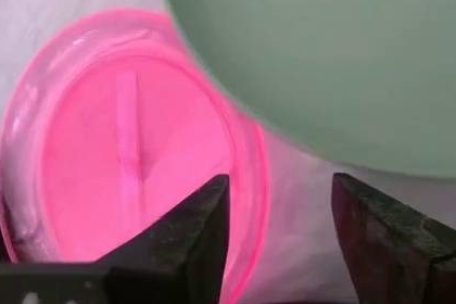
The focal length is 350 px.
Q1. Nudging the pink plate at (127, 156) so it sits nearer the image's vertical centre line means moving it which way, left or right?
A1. right

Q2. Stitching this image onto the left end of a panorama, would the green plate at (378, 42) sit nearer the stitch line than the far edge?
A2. yes

